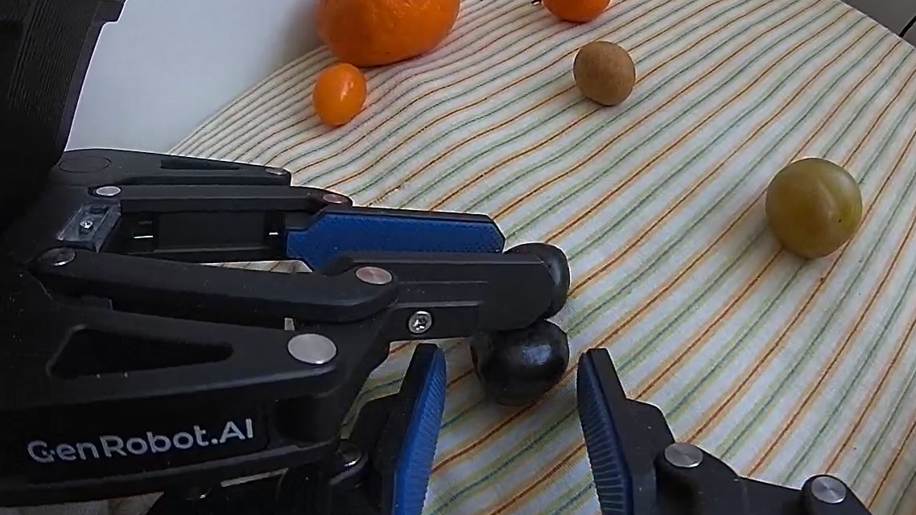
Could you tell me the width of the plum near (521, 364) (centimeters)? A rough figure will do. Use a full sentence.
A gripper closing on the plum near (521, 364) needs an opening of about 2 cm.
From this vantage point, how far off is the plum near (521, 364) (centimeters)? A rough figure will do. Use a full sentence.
In this image, the depth of the plum near (521, 364) is roughly 12 cm.
